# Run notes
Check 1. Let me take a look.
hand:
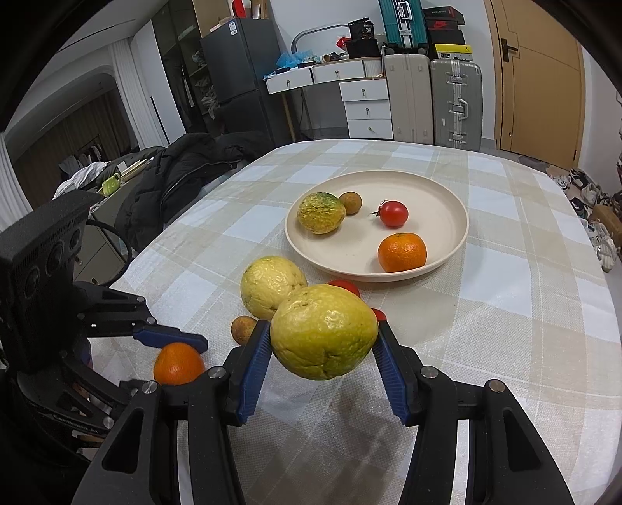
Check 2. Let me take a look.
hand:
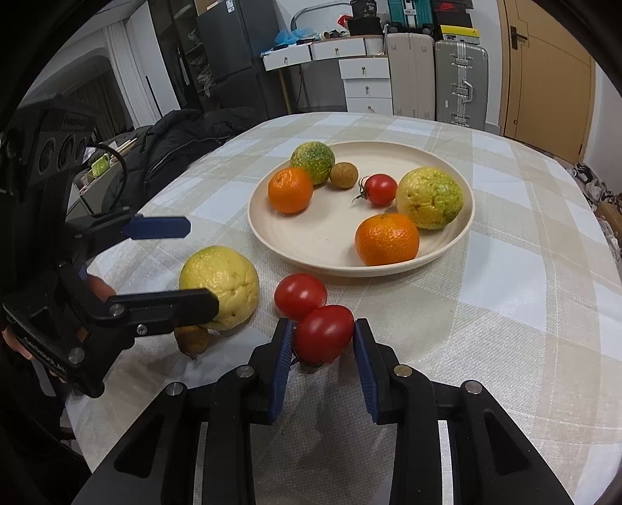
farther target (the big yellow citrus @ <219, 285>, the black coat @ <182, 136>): The black coat.
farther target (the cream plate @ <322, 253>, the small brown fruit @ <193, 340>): The cream plate.
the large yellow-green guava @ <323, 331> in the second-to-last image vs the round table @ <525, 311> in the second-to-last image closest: The large yellow-green guava.
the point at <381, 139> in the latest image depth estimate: 34 cm.
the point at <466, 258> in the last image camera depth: 17 cm.
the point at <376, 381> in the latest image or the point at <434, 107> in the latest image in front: The point at <376, 381> in the latest image.
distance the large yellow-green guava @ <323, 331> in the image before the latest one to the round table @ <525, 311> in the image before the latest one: 20 cm.
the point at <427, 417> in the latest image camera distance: 5 cm.
